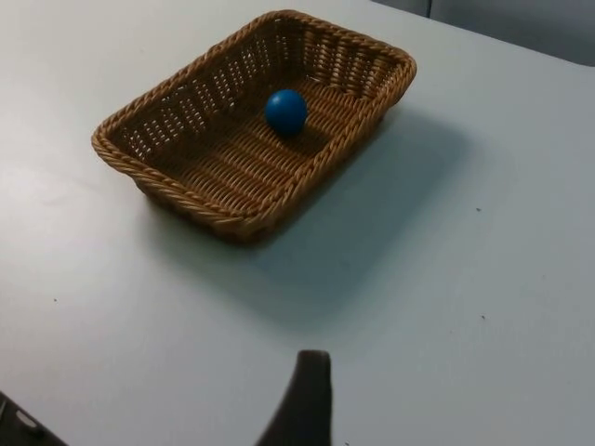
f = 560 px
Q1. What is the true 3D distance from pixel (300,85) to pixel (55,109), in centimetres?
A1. 27.5

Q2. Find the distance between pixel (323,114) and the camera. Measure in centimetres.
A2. 61.1

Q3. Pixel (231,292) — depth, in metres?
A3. 0.471

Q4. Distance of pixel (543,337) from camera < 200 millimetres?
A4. no

